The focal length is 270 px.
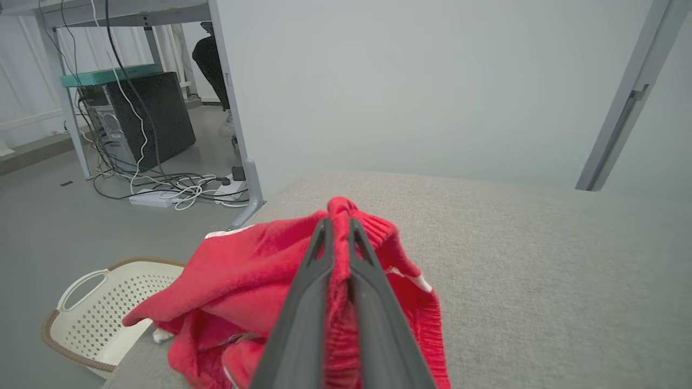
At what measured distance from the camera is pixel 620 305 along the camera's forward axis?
0.700ft

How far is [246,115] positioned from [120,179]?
108.7cm

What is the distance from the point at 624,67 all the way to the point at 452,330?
70.8 centimetres

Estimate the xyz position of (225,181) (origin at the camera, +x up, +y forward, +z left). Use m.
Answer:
(0.120, 1.230, 0.563)

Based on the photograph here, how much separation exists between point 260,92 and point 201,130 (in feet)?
5.773

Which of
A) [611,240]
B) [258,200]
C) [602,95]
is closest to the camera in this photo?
[611,240]

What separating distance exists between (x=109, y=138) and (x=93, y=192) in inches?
11.58

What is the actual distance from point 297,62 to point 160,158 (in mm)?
1304

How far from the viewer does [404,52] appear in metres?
0.617

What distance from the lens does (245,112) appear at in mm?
811

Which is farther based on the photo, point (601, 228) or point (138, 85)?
point (138, 85)

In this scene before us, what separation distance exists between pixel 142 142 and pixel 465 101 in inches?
63.46

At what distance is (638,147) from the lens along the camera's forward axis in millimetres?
582

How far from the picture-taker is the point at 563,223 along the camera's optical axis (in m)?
0.317

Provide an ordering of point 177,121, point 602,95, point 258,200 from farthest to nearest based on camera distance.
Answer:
point 177,121
point 258,200
point 602,95

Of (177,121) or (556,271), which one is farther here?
(177,121)

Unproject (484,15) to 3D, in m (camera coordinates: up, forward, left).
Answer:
(0.407, 0.541, -0.294)

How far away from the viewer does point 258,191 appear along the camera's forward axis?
0.961 metres

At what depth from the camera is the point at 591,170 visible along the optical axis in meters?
0.636

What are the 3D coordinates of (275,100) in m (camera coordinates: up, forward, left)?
(0.310, 0.765, 0.204)

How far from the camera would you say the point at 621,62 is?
512 millimetres

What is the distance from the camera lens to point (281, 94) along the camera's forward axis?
752 millimetres
